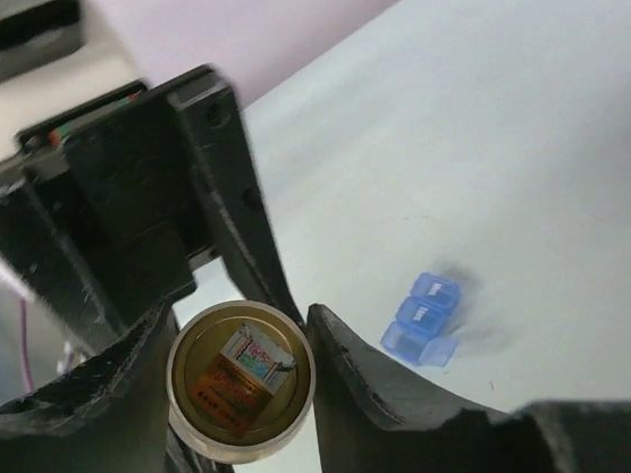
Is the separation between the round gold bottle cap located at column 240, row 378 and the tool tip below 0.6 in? nope
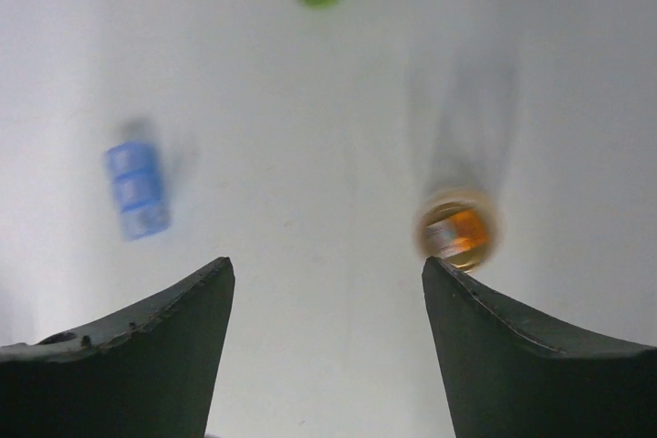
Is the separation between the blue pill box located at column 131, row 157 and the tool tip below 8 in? nope
